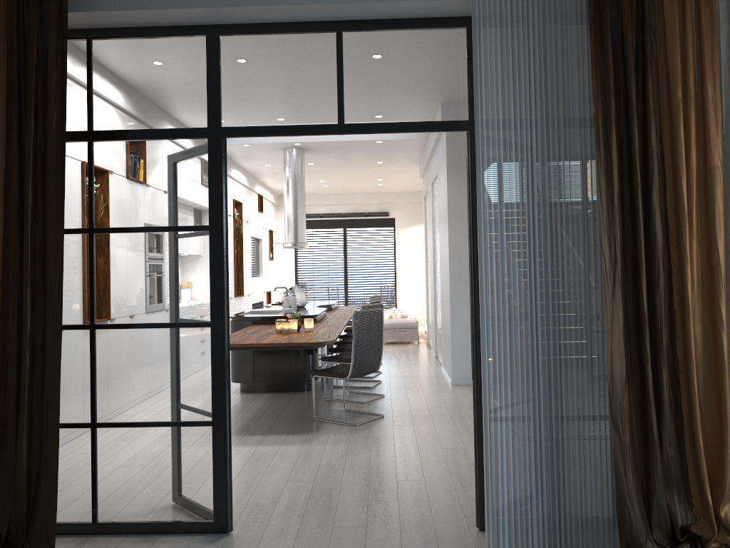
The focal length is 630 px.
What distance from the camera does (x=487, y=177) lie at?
3096 mm

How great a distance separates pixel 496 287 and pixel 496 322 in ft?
0.56

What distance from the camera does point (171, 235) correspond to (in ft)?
11.1

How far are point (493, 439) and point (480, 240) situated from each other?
37.9 inches

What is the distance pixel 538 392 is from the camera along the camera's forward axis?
306cm

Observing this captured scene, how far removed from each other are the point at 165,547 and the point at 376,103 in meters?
2.52

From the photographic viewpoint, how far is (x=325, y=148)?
10.1 meters

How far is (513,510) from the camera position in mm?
3035

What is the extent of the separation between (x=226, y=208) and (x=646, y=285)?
212 cm

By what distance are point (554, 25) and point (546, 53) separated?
0.15 m

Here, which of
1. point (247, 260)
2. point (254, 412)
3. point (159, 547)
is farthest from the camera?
point (247, 260)

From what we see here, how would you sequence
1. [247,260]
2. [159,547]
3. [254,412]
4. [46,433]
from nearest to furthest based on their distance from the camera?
[46,433]
[159,547]
[254,412]
[247,260]

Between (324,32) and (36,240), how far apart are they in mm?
1800

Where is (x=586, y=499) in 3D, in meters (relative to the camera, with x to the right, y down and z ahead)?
(1.06, 1.16, 3.03)

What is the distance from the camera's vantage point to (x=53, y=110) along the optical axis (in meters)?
3.05

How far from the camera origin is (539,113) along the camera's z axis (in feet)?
10.1

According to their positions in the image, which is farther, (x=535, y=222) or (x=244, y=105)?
(x=244, y=105)

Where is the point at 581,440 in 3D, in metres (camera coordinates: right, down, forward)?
(1.03, 0.88, 3.02)

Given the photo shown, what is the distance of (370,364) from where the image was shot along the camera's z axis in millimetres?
5830

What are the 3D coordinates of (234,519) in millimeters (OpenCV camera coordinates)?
(-729, 1458, 3524)

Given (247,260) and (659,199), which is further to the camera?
(247,260)

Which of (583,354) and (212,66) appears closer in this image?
(583,354)

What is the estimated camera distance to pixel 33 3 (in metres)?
3.09
